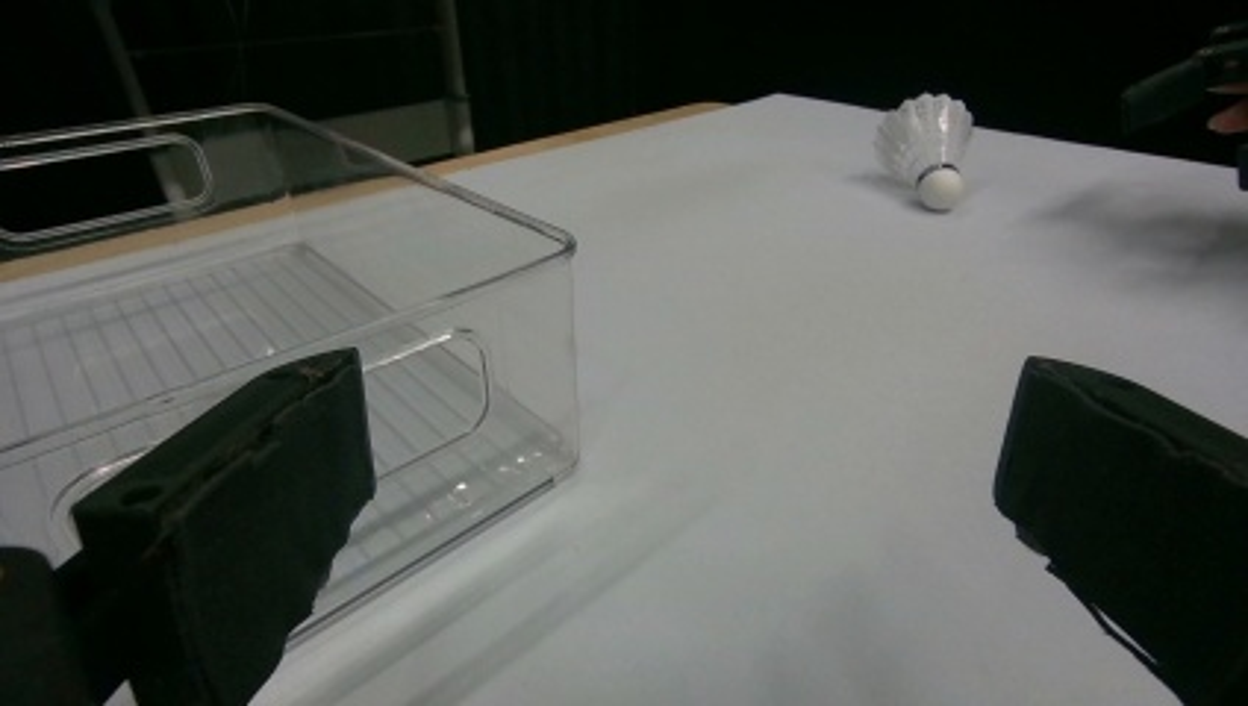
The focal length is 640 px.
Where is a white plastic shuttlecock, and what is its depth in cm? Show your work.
Location: (925, 127)
Opposite edges: (874, 144), (962, 155)
Apparent size = √((962 − 874)² + (155 − 144)²) = 89 px
Actual size ≈ 6.0 cm
Distance from the camera = focal length × actual size ÷ apparent size = 640 × 6.0 ÷ 89 = 43.1 cm
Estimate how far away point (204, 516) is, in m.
0.057
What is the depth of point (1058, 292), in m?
0.314
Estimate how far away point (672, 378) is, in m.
0.252
